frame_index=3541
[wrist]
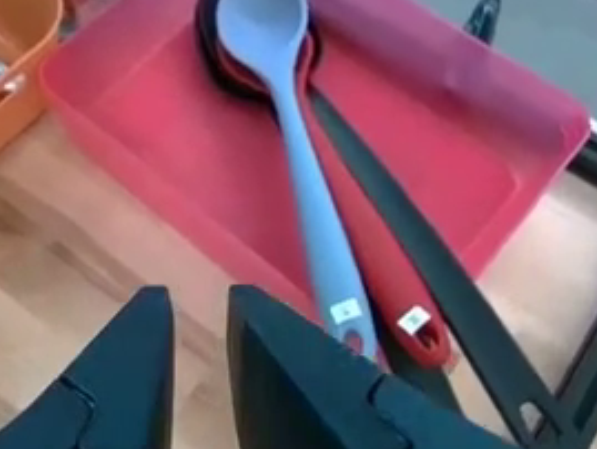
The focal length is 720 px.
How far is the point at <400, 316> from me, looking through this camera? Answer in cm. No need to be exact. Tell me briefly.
I'd estimate 33cm.
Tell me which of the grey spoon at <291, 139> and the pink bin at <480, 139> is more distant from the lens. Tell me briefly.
The farther one is the pink bin.
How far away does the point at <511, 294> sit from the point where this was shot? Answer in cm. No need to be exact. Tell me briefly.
It's roughly 45cm from the lens.
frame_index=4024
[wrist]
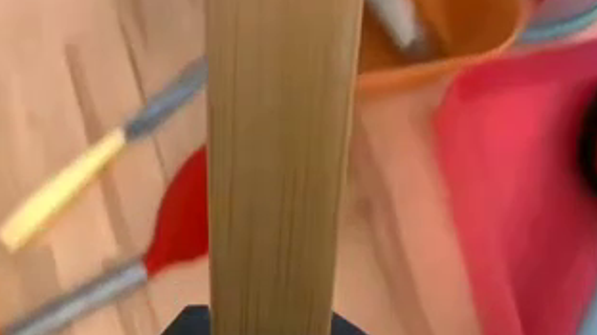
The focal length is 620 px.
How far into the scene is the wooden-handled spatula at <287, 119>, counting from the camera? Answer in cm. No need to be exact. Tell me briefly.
Maybe 7cm.
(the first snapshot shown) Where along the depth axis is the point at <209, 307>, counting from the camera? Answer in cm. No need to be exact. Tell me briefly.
That's 41cm.
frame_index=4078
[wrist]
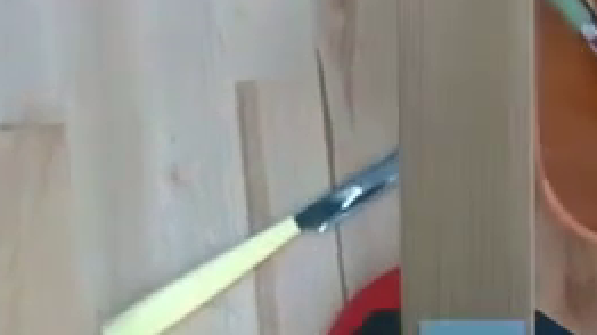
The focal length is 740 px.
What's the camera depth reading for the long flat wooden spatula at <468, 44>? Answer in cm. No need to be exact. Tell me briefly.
Approximately 9cm.
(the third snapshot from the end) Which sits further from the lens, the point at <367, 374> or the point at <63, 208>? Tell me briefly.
The farther one is the point at <63, 208>.
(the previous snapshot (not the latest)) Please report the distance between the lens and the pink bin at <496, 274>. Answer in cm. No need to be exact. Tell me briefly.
Maybe 38cm.
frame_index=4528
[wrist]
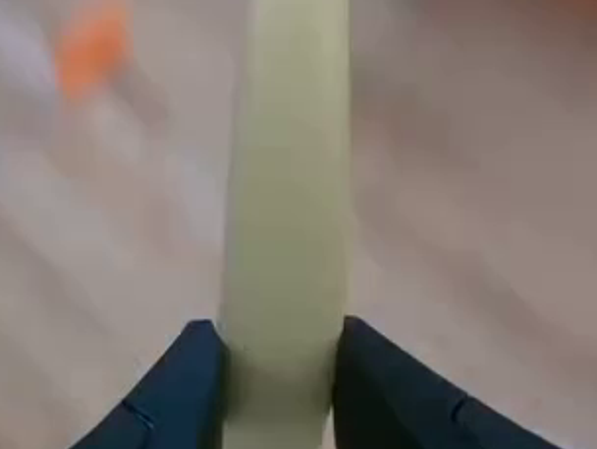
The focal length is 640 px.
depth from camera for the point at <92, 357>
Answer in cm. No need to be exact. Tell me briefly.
Close to 35cm.
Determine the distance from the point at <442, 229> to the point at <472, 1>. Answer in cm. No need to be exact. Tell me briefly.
approx 12cm
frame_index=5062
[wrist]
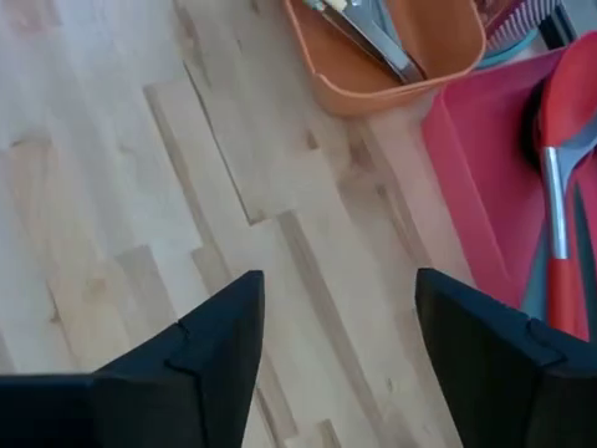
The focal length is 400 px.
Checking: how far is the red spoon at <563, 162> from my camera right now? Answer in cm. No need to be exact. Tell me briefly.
Approximately 35cm.
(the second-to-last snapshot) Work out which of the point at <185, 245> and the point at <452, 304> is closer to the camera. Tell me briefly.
It looks like the point at <452, 304> is nearer.
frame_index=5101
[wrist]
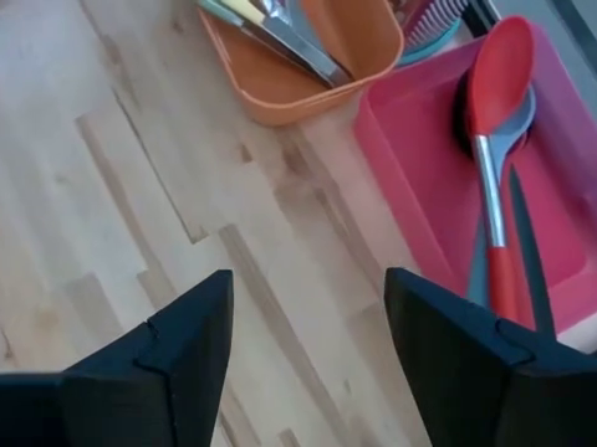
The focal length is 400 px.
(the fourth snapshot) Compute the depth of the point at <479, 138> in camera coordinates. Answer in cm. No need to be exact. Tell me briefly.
32cm from the camera.
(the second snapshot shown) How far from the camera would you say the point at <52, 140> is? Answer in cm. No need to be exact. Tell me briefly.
42cm, roughly.
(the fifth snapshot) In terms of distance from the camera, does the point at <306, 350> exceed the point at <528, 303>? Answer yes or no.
Yes.
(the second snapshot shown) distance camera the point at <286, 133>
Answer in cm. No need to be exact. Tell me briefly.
Estimated at 7cm.
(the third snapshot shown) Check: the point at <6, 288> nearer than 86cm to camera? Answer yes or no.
Yes.
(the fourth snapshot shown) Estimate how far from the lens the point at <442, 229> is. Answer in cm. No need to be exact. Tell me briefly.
Close to 31cm.
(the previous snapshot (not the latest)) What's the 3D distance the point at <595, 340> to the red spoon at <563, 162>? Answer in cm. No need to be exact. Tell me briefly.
The distance is about 15cm.
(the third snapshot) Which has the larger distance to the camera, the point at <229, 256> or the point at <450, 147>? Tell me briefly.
It would be the point at <229, 256>.
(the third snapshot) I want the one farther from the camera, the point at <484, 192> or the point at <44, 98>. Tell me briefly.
Farther: the point at <44, 98>
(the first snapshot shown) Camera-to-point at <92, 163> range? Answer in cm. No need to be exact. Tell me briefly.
It's 44cm away.
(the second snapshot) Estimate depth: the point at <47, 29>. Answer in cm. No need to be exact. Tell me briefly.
I'd say 43cm.
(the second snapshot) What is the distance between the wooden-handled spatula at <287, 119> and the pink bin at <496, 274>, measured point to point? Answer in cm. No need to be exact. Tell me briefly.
I'd say 34cm.
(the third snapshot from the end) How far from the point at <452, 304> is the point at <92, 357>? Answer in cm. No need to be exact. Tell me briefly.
It's about 20cm.
